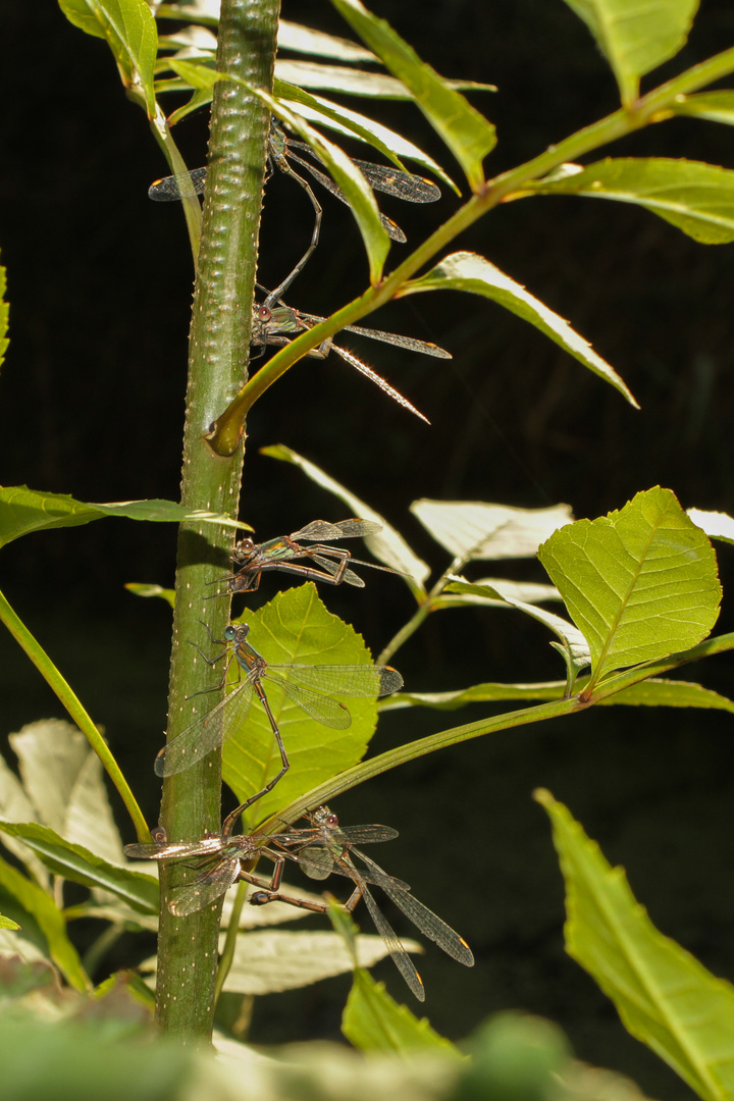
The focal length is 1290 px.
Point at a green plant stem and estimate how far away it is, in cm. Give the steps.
Pixel: (231, 937)
Opposite edges: (216, 1001), (244, 880)
Size in pixels = √((244 - 216)² + (1001 - 880)²) = 124 px
Actual size ≈ 1.9 cm
Depth = focal length · actual size / size in pixels = 1290 · 1.9 / 124 = 19.8 cm
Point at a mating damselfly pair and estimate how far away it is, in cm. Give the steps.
Pixel: (317, 863)
Opposite edges: (125, 847), (466, 943)
Size in pixels = √((466 - 125)² + (943 - 847)²) = 354 px
Actual size ≈ 5.3 cm
Depth = focal length · actual size / size in pixels = 1290 · 5.3 / 354 = 19.3 cm
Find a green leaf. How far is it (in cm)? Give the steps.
Pixel: (299, 730)
Opposite edges: (276, 809), (314, 585)
Size in pixels = √((314 - 276)² + (809 - 585)²) = 227 px
Actual size ≈ 3.3 cm
Depth = focal length · actual size / size in pixels = 1290 · 3.3 / 227 = 18.8 cm
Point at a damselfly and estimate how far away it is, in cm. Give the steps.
Pixel: (289, 154)
Opposite edges: (156, 180), (438, 188)
Size in pixels = √((438 - 156)² + (188 - 180)²) = 282 px
Actual size ≈ 4.3 cm
Depth = focal length · actual size / size in pixels = 1290 · 4.3 / 282 = 19.7 cm
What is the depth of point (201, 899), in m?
0.166
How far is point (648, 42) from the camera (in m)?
0.125
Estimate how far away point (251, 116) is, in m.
0.161
